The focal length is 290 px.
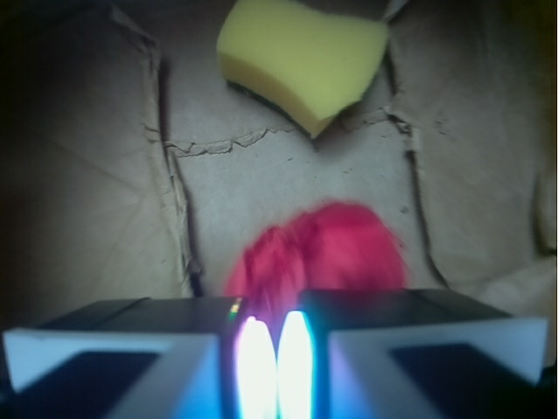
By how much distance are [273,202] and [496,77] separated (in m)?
0.12

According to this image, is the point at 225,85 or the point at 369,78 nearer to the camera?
the point at 369,78

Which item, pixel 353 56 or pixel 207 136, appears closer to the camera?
pixel 353 56

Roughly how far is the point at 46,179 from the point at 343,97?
12.0cm

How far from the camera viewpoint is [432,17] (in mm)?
122

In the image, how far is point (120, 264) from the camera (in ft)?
0.36

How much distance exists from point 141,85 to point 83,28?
38mm

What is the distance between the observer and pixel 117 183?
0.11 m

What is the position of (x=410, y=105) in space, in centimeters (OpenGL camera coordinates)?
(6.4, 4.7, -12.3)

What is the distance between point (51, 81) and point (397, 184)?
0.504 ft

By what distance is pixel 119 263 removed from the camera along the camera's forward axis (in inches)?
4.39

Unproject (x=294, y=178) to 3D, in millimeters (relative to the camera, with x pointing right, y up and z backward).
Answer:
(12, 14, -121)

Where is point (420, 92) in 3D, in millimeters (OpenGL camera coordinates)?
(69, 54, -124)

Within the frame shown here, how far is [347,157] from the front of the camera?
123 millimetres

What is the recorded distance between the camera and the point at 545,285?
109mm

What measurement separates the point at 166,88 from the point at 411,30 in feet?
0.36

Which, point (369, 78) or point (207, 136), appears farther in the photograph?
point (207, 136)

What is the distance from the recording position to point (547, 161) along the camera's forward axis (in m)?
0.12

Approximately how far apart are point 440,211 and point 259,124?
0.285 feet

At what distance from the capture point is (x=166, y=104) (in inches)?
4.63

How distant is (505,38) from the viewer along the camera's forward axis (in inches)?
4.73
